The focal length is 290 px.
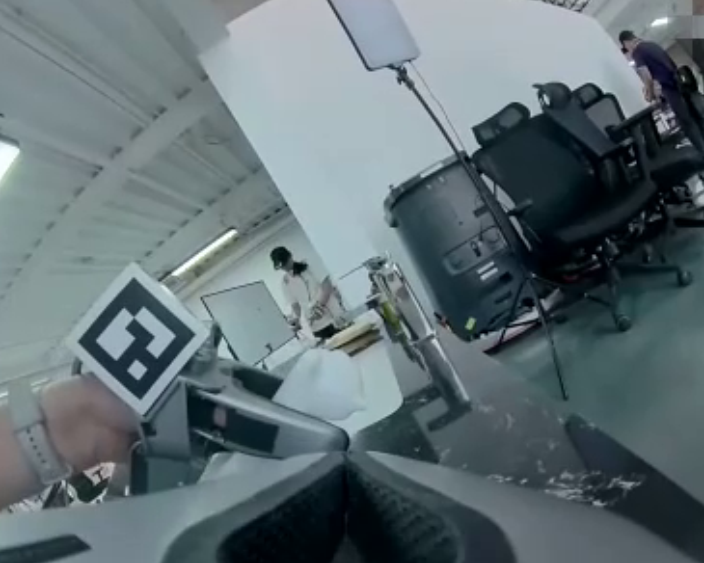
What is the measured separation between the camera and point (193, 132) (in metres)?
2.293

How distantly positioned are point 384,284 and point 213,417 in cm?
39.4

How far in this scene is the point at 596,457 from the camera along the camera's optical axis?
0.385 feet

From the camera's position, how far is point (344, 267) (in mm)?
1448

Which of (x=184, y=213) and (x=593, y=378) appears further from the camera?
(x=184, y=213)

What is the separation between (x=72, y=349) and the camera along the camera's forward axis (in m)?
0.129

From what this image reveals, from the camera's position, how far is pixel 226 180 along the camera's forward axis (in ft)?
11.159

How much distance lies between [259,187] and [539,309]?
3621mm

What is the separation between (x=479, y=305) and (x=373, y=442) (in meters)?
1.377

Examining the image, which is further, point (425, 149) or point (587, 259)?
point (425, 149)

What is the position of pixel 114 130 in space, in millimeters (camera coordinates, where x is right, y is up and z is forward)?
(-1764, 1187, 1717)

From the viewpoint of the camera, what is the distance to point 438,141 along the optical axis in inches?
75.77

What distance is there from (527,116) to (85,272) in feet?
15.105

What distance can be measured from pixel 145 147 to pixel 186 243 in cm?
205.7

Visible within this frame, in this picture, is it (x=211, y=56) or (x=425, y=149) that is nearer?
(x=211, y=56)

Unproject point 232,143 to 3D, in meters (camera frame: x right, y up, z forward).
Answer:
(-1.233, 1.462, 2.805)

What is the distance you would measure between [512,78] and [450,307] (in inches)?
81.08

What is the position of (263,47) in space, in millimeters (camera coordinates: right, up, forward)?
(-707, 1949, 2029)

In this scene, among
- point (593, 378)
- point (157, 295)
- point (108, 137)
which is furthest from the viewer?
point (108, 137)

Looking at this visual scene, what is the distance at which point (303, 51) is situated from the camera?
6.624 feet

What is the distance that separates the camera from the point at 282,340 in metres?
3.782

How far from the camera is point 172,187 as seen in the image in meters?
2.805

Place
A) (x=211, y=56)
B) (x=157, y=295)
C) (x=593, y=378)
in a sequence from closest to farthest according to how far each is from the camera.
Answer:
(x=157, y=295)
(x=593, y=378)
(x=211, y=56)
